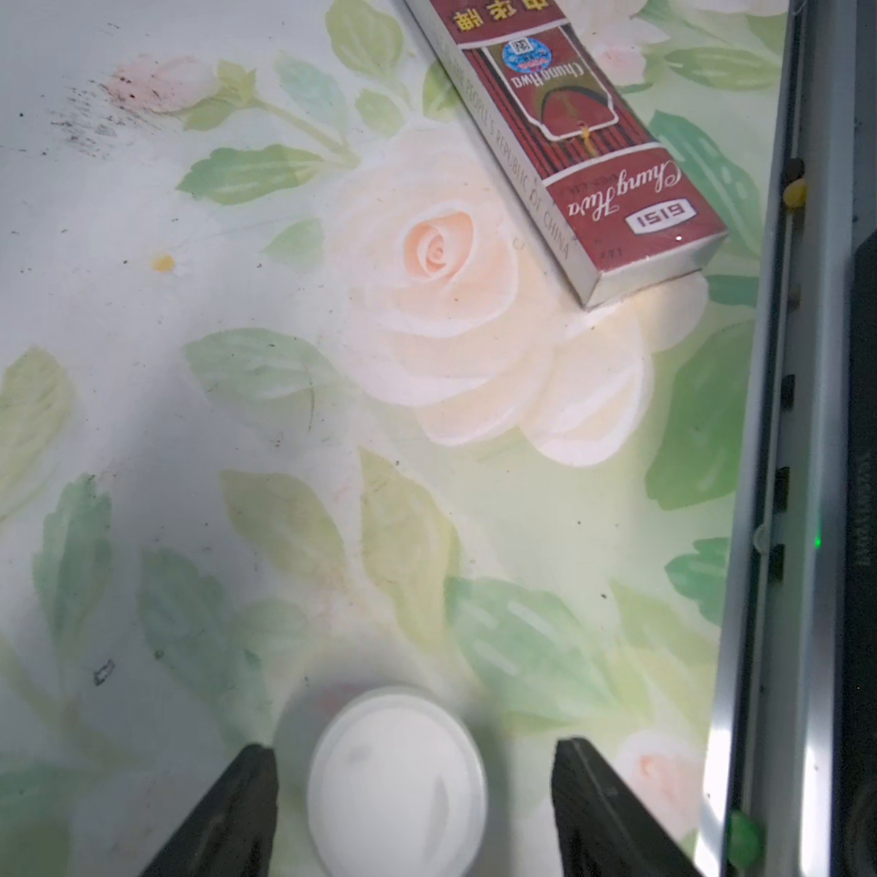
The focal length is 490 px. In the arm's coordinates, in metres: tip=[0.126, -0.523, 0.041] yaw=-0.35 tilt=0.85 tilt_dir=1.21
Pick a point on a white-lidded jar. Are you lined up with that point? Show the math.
White-lidded jar: pixel (397, 783)
Going straight down, the gripper lands at: (416, 748)
Offset right in the image ≈ -0.003 m
Offset up in the image ≈ -0.004 m
Image right, in the arm's axes = (cos(yaw), sin(yaw)) = (cos(-0.35), sin(-0.35)) = (0.939, -0.343)
Image up, in the arm's axes = (-sin(yaw), cos(yaw)) = (0.343, 0.939)
Move = offset right * image right + offset up * image up = -0.003 * (0.939, -0.343) + (-0.004) * (0.343, 0.939) = (-0.004, -0.003) m
Target = tip + move = (0.126, -0.523) + (-0.004, -0.003) = (0.122, -0.526) m
Distance to move = sqrt((-0.004)^2 + (-0.003)^2) = 0.005 m
Lined up (within 0.02 m)? 0.005 < 0.02, so yes
